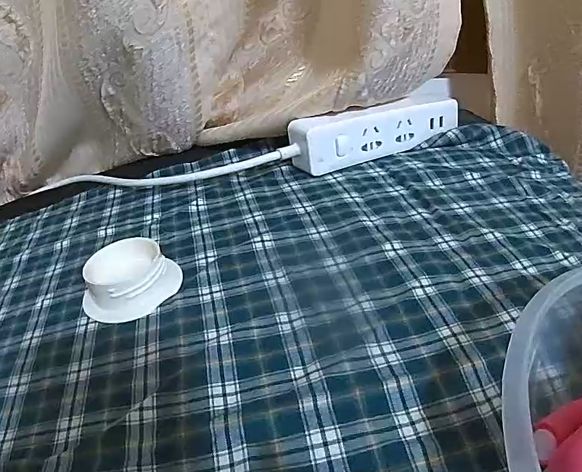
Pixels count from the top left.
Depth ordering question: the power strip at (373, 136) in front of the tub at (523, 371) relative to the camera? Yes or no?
No
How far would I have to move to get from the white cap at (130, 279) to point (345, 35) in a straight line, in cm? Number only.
27.0
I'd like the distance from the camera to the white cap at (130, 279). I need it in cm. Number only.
23.7
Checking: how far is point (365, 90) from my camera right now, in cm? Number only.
35.7
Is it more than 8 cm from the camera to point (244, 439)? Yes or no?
Yes
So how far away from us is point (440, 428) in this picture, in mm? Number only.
163
